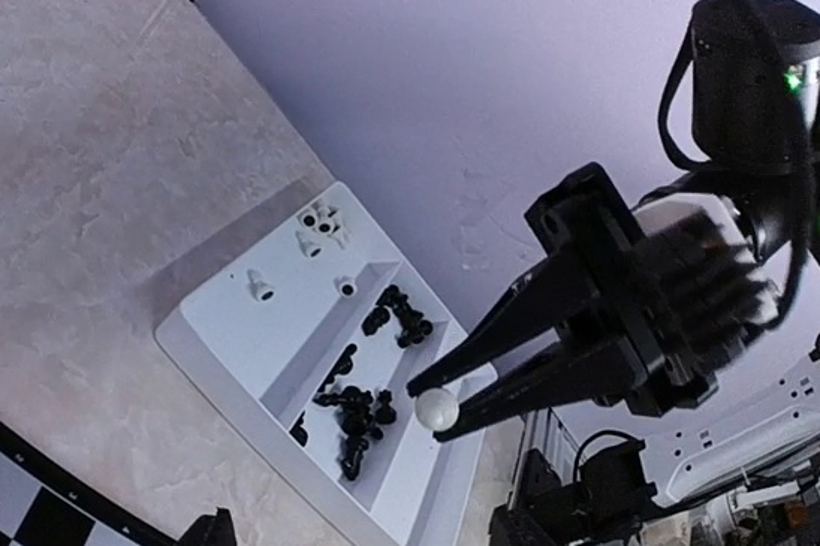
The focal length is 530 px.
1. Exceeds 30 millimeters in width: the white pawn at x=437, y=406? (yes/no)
no
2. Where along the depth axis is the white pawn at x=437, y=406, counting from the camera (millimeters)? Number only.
187
